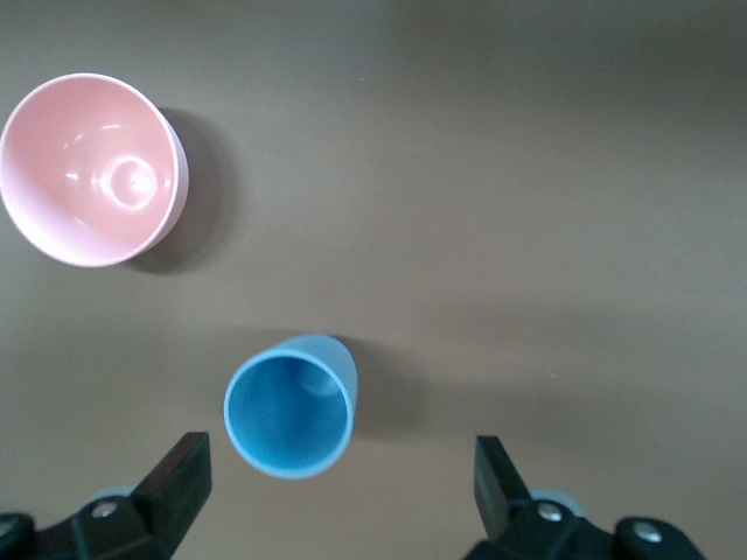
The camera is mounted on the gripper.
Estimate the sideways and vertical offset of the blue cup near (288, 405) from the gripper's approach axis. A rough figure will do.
left: 55mm and down: 57mm
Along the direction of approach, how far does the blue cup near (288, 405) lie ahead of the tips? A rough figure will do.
181mm
